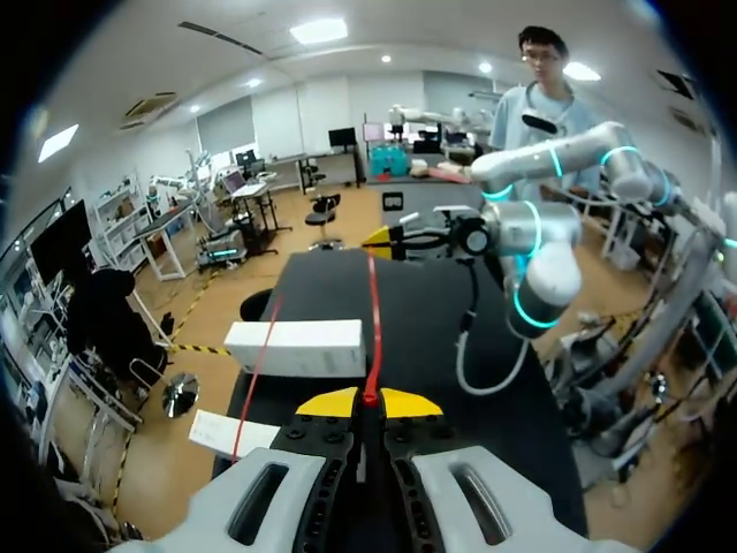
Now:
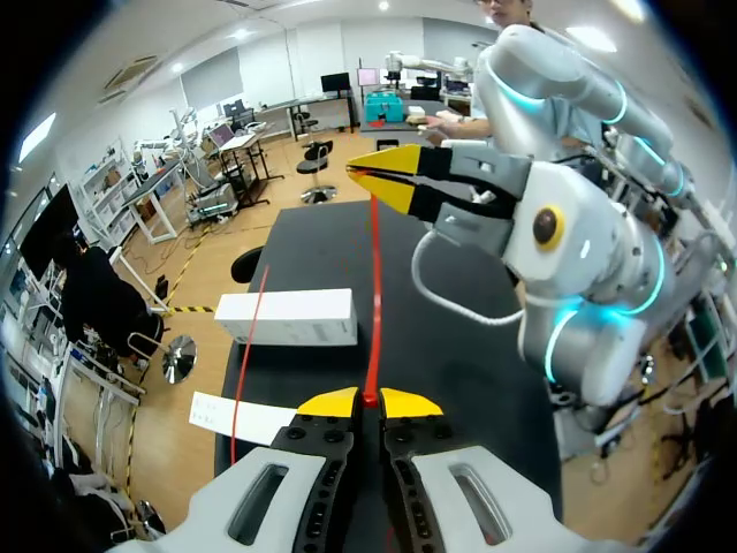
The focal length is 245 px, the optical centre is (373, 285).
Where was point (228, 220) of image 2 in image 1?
[237, 267]
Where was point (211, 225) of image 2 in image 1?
[219, 270]
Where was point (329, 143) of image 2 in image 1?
[337, 196]
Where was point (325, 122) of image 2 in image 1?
[332, 177]
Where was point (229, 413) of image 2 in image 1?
[233, 431]
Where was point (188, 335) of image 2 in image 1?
[190, 373]
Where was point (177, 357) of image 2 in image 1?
[179, 392]
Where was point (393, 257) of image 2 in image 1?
[400, 297]
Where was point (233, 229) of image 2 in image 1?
[241, 276]
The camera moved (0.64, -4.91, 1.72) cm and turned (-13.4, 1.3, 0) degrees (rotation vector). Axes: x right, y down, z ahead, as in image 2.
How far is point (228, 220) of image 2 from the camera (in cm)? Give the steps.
Same point in image 1: (237, 267)
Lens distortion: too large to triangulate
Depth by eye: about 225.5 cm
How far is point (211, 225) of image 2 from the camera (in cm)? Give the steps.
Same point in image 1: (219, 270)
Lens distortion: too large to triangulate
Depth by eye: about 224.0 cm
